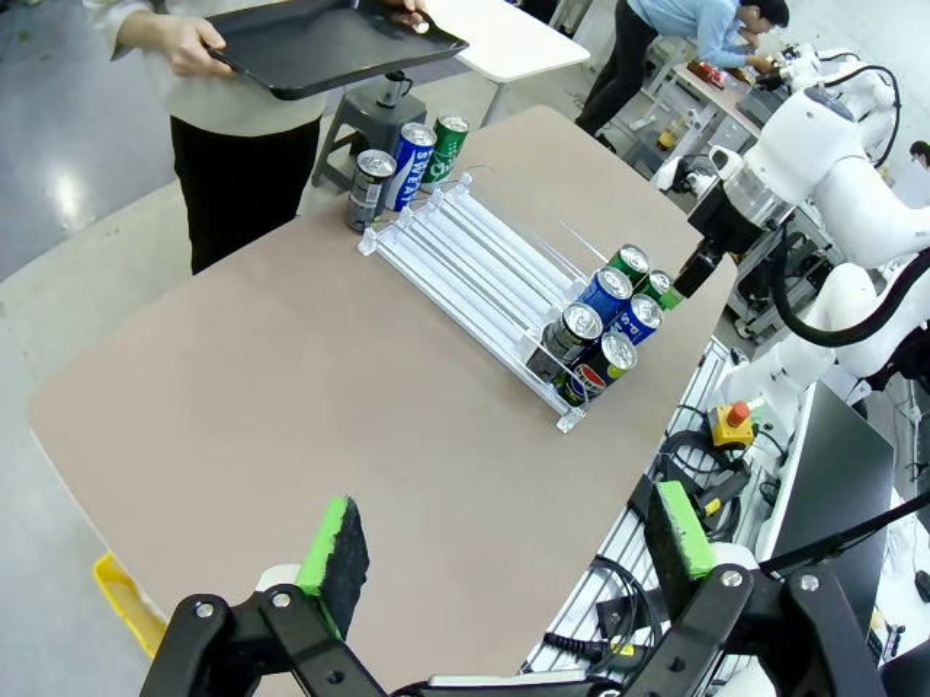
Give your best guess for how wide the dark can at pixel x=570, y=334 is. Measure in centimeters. The real-world width of the dark can at pixel x=570, y=334 is close to 5.3 centimeters.
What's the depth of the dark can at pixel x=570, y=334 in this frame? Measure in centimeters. The dark can at pixel x=570, y=334 appears at a camera distance of 60.6 centimeters.
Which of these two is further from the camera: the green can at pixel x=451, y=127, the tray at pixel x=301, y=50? In this photo, of the green can at pixel x=451, y=127 and the tray at pixel x=301, y=50, the more distant one is the green can.
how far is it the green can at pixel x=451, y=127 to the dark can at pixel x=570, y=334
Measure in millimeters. The distance separating the green can at pixel x=451, y=127 and the dark can at pixel x=570, y=334 is roughly 363 millimeters.
